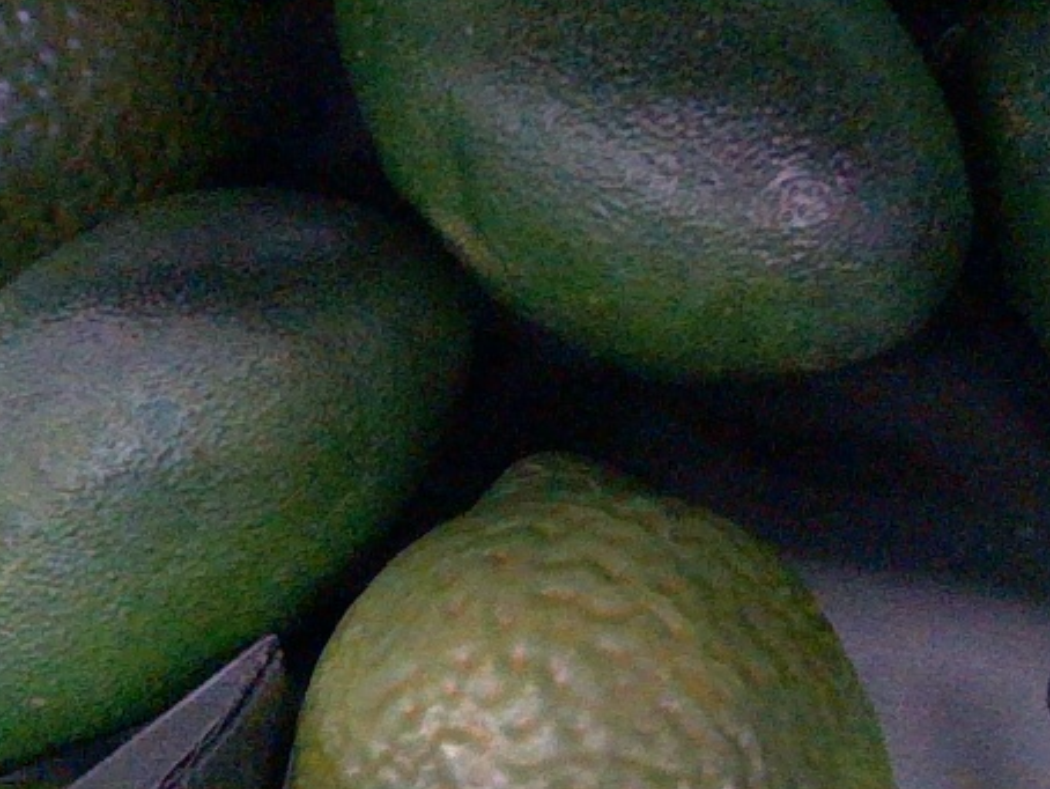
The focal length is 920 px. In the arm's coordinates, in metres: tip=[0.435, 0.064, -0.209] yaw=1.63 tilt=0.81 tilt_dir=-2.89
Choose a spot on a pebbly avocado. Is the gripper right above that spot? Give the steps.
Pebbly avocado: at (600, 748)
Spot straight below the gripper: (649, 664)
Error right in the picture ≈ -0.001 m
Error up in the picture ≈ -0.008 m
Picture right, in the arm's axes = (cos(yaw), sin(yaw)) = (cos(1.63), sin(1.63)) = (-0.059, 0.998)
Picture up, in the arm's axes = (-sin(yaw), cos(yaw)) = (-0.998, -0.059)
Move = error right · picture right + error up · picture up = -0.001 · (-0.059, 0.998) + (-0.008) · (-0.998, -0.059) = (0.008, -0.001) m
New position = tip + move = (0.435, 0.064) + (0.008, -0.001) = (0.443, 0.063) m
Length of the move = √(0.008² + (-0.001)²) = 0.008 m
Lined up (within 0.02 m)? 0.008 < 0.02, so yes
